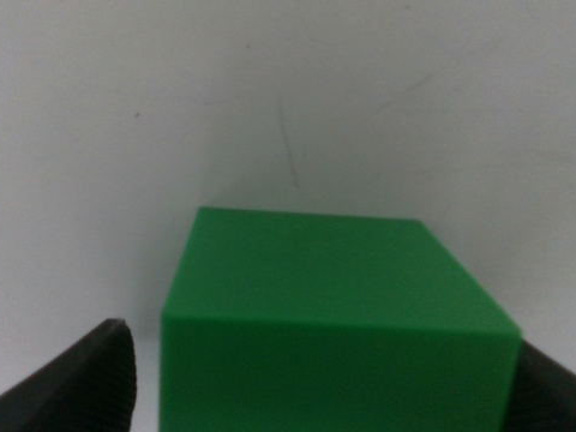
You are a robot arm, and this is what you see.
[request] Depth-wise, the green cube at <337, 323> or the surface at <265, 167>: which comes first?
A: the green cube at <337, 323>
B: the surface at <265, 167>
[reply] A
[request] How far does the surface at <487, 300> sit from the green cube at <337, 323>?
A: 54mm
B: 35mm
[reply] B
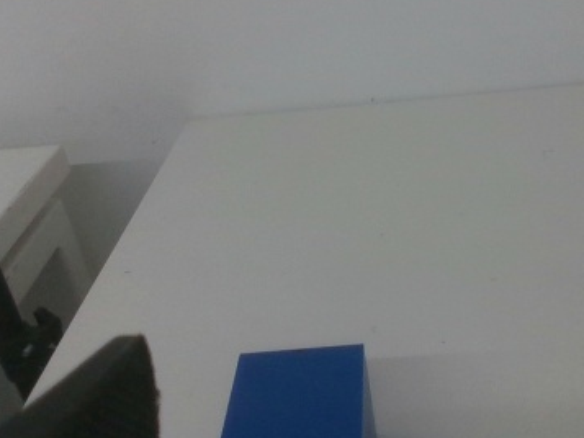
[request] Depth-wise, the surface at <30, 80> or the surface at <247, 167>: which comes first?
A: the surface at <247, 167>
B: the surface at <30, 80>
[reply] A
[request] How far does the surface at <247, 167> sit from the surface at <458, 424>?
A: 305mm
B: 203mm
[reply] A
